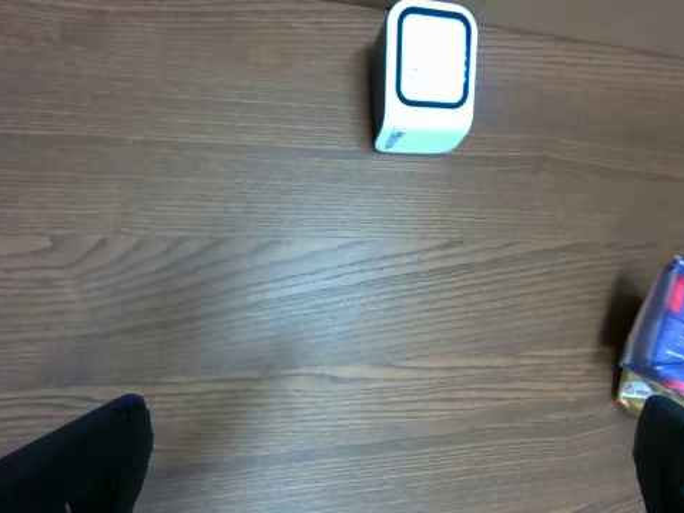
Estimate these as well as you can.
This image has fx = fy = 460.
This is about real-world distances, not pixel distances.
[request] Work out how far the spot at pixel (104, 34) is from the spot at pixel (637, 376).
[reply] 622 mm
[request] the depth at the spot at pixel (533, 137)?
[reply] 519 mm
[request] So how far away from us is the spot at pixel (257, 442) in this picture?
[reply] 414 mm
